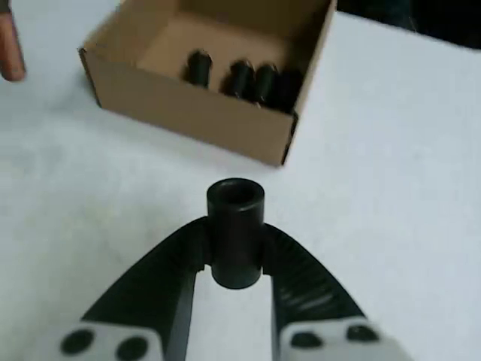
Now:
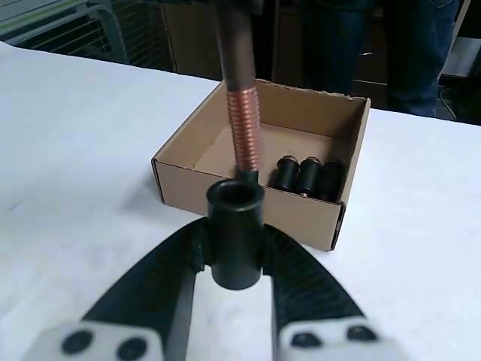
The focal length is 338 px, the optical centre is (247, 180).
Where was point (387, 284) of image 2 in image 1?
[331, 196]
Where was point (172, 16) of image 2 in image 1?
out of view
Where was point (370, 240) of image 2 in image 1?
[320, 153]
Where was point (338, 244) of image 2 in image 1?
[289, 159]
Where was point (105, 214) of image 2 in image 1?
[30, 117]
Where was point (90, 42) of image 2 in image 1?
out of view
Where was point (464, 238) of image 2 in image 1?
[408, 154]
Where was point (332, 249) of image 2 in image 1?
[282, 164]
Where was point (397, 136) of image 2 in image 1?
[359, 45]
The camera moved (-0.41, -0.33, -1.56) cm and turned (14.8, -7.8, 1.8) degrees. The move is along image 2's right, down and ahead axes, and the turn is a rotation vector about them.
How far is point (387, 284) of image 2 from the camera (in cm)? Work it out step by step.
Same point in image 1: (331, 196)
Lens distortion: small
Without the rotation = (331, 196) rotated by (-14.8, 7.8, -1.8) degrees = (389, 286)
Disparity in x = 389 - 387 = 2 px, too small to triangulate
Depth by eye ≈ 23.9 cm
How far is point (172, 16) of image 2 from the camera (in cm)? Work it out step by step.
Same point in image 1: out of view, so can't triangulate
Depth by eye ≈ 101.0 cm
